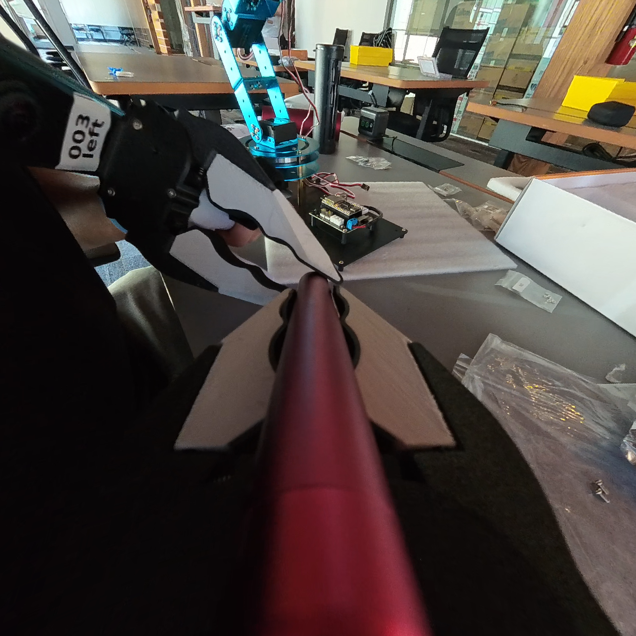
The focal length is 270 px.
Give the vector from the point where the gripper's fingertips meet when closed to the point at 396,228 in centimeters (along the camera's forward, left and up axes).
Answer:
(21.3, -10.8, 10.8)

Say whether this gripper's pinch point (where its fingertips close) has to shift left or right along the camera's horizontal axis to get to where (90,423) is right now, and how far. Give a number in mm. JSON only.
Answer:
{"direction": "left", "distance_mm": 143}

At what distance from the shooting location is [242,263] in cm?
17.3

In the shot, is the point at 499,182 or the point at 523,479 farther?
the point at 499,182

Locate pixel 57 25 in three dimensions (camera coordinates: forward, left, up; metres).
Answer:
(3.906, 3.809, 4.279)

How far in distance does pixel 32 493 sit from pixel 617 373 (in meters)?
0.418

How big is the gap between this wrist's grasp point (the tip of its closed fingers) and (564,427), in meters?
0.210

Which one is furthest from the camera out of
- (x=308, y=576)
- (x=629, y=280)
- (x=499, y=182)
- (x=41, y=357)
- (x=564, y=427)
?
(x=499, y=182)

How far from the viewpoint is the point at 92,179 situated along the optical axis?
236 mm

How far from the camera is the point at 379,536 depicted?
0.148ft

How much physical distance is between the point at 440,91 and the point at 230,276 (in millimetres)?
2140

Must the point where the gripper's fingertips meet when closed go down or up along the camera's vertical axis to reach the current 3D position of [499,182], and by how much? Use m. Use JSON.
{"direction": "up", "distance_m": 0.247}

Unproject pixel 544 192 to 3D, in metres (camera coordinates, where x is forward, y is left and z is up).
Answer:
(0.313, -0.265, 0.148)

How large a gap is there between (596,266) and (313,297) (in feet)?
1.141

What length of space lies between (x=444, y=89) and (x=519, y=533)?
226.0cm

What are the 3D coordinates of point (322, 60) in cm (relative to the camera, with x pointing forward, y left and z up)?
(51.7, -0.9, 50.0)

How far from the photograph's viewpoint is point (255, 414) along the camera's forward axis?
0.070 metres

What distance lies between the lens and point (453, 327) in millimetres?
263

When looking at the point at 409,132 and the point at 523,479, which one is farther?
the point at 409,132

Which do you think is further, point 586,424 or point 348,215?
point 348,215

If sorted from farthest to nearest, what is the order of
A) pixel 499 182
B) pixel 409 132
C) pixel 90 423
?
pixel 409 132, pixel 499 182, pixel 90 423

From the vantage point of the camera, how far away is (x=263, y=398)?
0.075 m

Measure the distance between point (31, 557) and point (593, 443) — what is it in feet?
1.129

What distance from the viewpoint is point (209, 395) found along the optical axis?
0.248ft

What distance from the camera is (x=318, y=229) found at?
0.356m

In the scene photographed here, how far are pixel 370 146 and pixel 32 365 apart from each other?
79.0cm

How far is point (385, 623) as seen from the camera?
0.037 m
